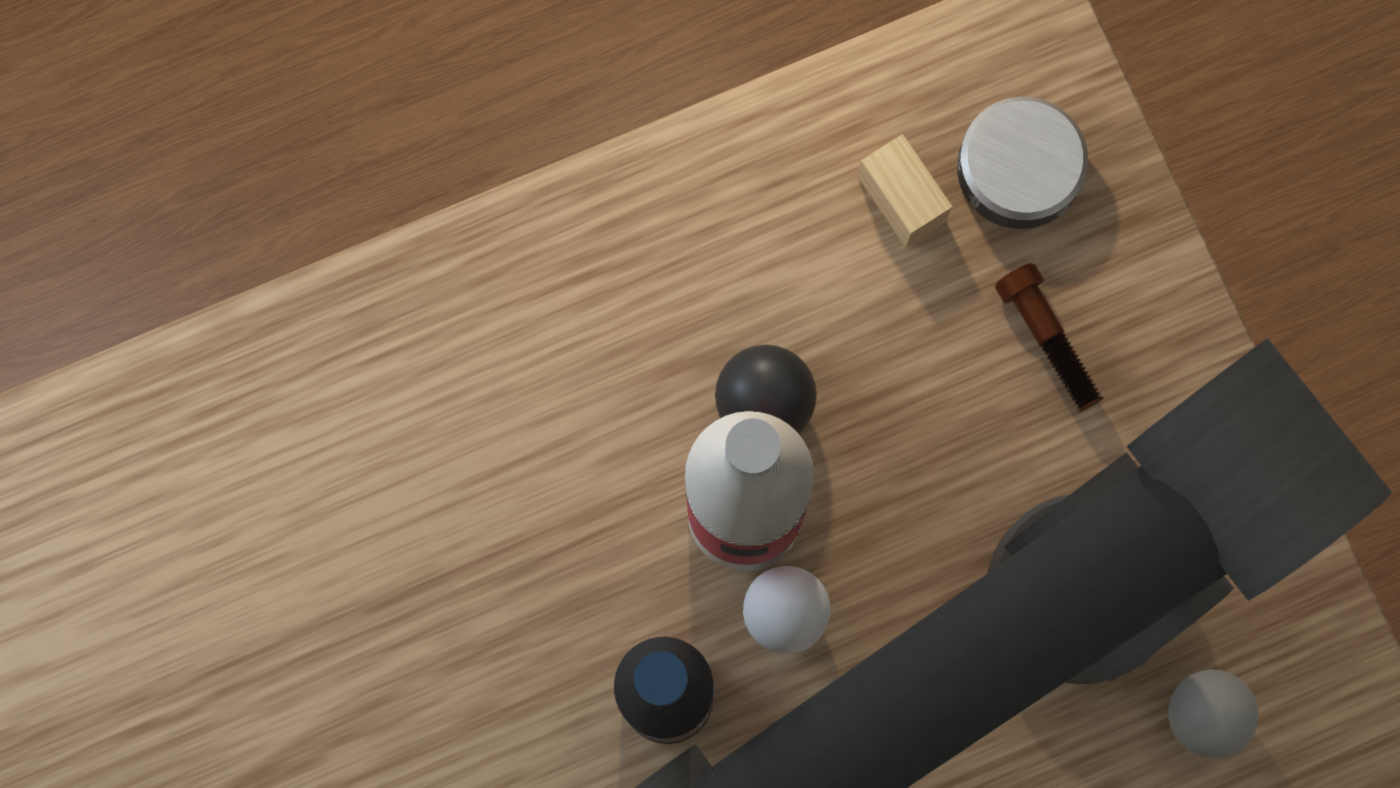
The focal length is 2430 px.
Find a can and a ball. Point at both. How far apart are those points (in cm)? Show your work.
Can: at (1022, 162), depth ≈ 161.8 cm
Ball: at (767, 385), depth ≈ 156.1 cm
Gap in the image plane ≈ 22.7 cm
Depth gap = 161.8 - 156.1 = 5.7 cm
Distance = √(gap in the image plane² + depth gap²) = √(22.7² + 5.7²) = 23.4 cm
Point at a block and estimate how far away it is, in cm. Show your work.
Location: (904, 190)
Edge pixels: (877, 150), (931, 230)
Span in pixels = √((931 - 877)² + (230 - 150)²) = 97 px
Real span ≈ 6.5 cm
Depth = focal length × real span / span in pixels = 2430 × 6.5 / 97 = 162.8 cm
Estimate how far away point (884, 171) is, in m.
1.61
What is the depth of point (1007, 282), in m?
1.61
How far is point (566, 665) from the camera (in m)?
1.60
